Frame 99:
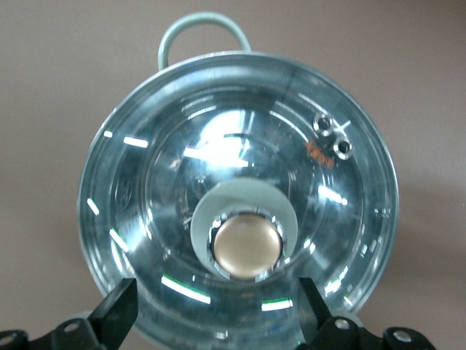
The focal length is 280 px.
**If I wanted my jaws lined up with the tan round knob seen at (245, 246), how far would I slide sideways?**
Right: 0.016 metres.

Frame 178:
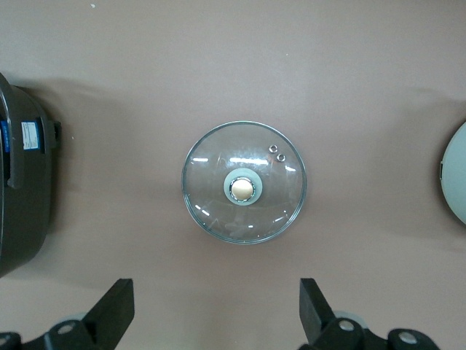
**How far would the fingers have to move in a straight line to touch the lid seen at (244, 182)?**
Roughly 0.379 metres.

